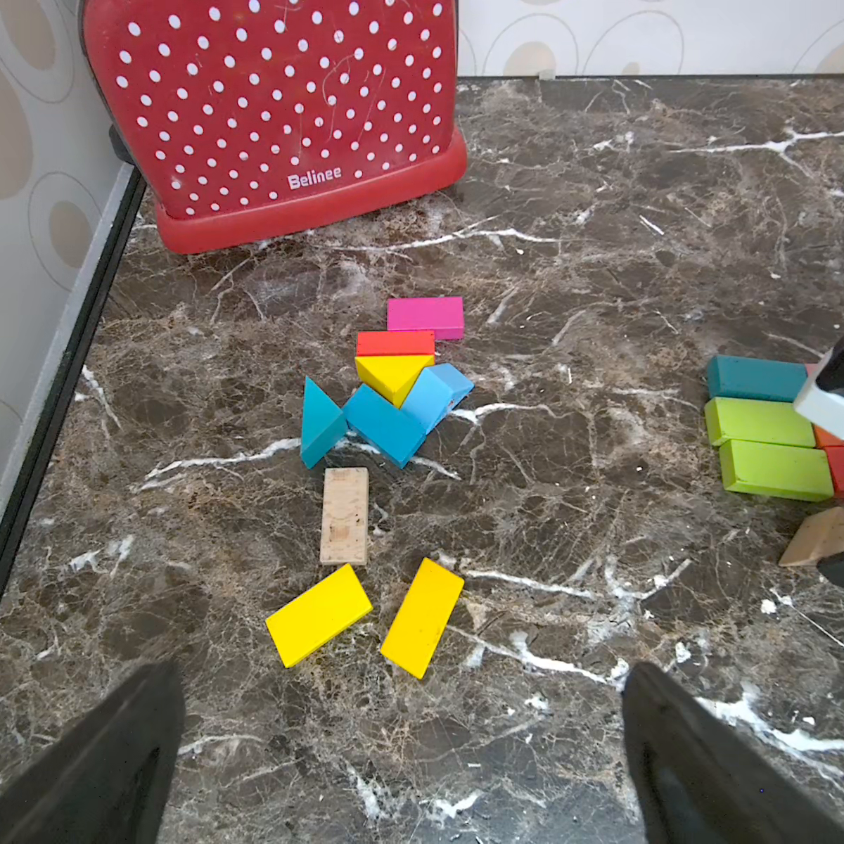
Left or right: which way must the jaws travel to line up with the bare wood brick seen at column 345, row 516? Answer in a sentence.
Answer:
For the bare wood brick seen at column 345, row 516, it's left.
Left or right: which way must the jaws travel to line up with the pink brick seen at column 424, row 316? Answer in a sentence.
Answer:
For the pink brick seen at column 424, row 316, it's right.
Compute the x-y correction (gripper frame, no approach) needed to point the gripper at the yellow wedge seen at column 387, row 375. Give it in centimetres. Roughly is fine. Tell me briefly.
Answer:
Shift 1 cm to the left and 4 cm down.
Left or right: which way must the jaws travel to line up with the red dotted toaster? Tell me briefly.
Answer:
For the red dotted toaster, it's left.
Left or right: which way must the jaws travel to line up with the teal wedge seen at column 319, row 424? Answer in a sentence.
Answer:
For the teal wedge seen at column 319, row 424, it's left.
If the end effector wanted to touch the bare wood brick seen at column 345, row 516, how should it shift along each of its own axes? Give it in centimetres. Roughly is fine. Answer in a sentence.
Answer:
Shift 3 cm to the left, 11 cm down and 19 cm forward.
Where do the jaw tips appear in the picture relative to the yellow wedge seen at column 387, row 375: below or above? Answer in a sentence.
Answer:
In the picture, the jaw tips are below the yellow wedge seen at column 387, row 375.
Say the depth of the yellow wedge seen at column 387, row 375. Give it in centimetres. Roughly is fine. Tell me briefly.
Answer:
Roughly 34 cm from the viewpoint.
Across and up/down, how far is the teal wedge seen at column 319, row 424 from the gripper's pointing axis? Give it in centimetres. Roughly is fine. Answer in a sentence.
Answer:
Move the gripper 5 cm to the left and 6 cm down.
